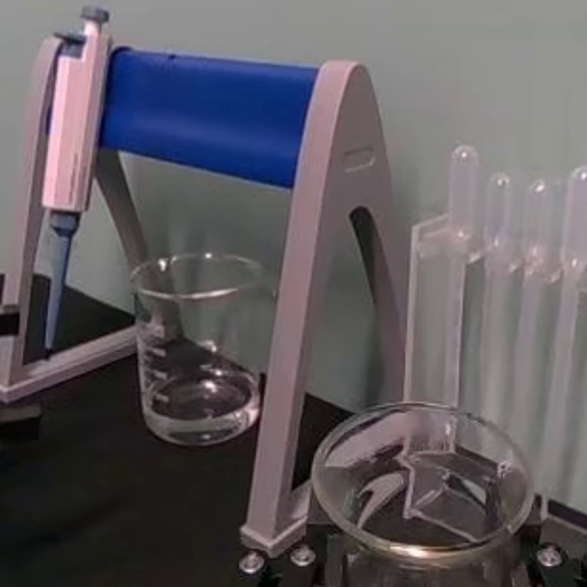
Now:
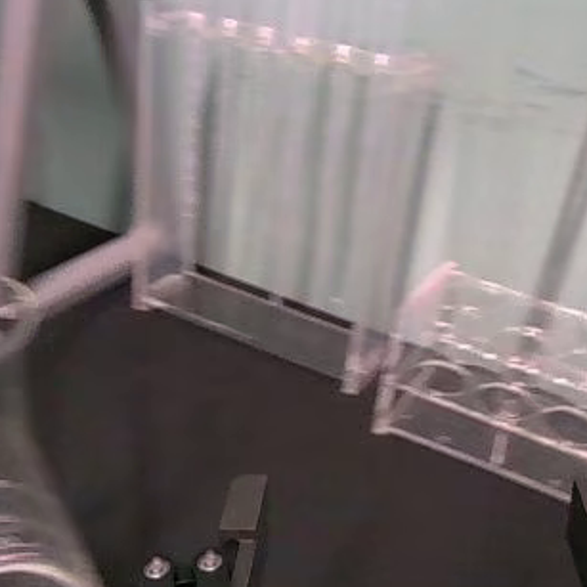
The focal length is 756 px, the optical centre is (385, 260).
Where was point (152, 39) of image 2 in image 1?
[420, 261]
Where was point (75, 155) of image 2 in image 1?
[327, 345]
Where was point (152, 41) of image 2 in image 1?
[420, 263]
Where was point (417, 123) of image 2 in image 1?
out of view
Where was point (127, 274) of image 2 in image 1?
hidden
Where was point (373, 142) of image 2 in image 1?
out of view
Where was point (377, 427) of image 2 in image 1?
out of view
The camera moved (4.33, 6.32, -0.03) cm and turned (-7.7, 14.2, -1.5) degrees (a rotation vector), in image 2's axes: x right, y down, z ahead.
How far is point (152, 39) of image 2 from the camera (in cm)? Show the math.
Same point in image 1: (420, 261)
Lens distortion: small
Corrected for the turn = (420, 261) rotated by (7.7, -14.2, 1.5) degrees = (231, 156)
Disparity in y = 156 − 39 = 117 px
Pixels from centre = 156 − 260 = -104 px
Depth = (focal length × move down − pixels from centre × move ahead) ÷ disparity = (756 × 6.32 − (-104) × (-0.03)) ÷ 117 = (4777.92 − 3.12) ÷ 117 = 4774.8 ÷ 117 = 40.8 cm
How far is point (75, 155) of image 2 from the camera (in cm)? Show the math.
Same point in image 1: (327, 345)
Lens distortion: small
Corrected for the turn = (327, 345) rotated by (7.7, -14.2, 1.5) degrees = (130, 240)
Disparity in y = 240 − 155 = 85 px
Pixels from centre = 240 − 260 = -20 px
Depth = (focal length × move down − pixels from centre × move ahead) ÷ disparity = (756 × 6.32 − (-20) × (-0.03)) ÷ 85 = (4777.92 − 0.6) ÷ 85 = 4777.32 ÷ 85 = 56.2 cm
